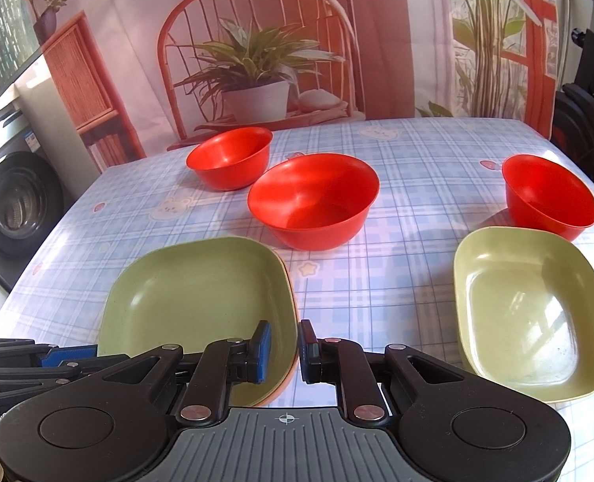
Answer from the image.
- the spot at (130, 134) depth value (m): 0.64
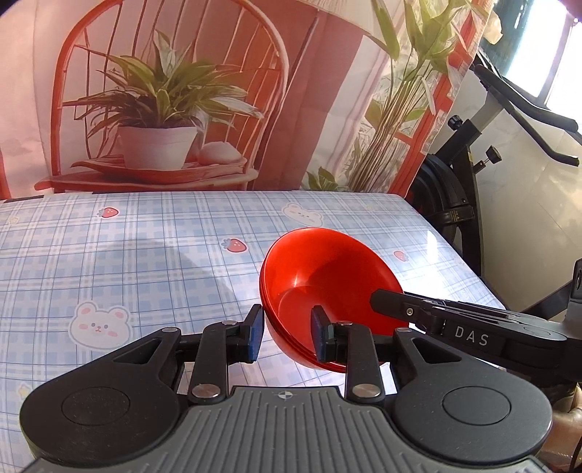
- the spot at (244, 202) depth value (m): 0.42
